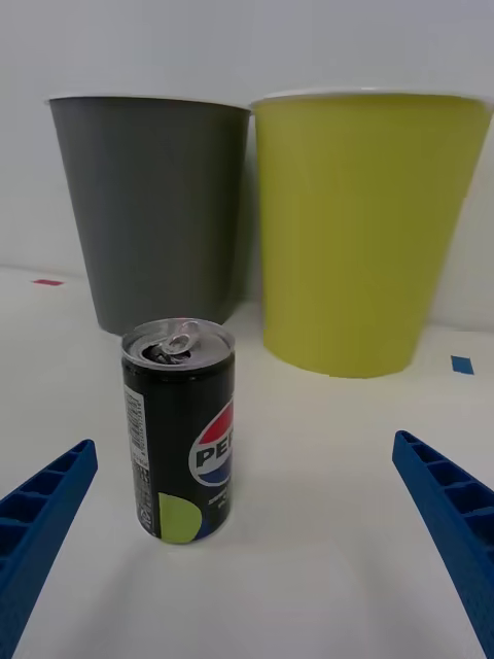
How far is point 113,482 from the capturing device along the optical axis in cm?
24.4

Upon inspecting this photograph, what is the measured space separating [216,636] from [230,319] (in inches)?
14.37

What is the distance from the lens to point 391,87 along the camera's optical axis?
0.425 metres

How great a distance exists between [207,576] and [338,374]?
225 mm

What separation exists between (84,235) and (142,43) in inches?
10.71

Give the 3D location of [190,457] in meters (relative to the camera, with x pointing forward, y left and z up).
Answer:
(0.182, 0.023, -0.056)

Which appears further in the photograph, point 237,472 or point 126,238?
point 126,238

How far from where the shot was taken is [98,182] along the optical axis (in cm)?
36.3

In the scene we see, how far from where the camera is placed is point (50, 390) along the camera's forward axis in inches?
13.23

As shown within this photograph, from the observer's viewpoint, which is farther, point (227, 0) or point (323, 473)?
point (227, 0)

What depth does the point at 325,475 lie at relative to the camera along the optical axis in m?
0.256

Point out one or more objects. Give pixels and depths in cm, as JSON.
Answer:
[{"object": "can", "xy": [179, 429], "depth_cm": 17.5}]

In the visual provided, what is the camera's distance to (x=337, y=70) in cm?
43.5

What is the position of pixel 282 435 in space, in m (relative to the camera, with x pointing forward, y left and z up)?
(0.293, -0.029, -0.074)

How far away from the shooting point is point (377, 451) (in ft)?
0.918

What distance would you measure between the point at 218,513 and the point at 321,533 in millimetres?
57

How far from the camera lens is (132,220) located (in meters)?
0.374

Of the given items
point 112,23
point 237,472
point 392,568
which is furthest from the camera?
point 112,23
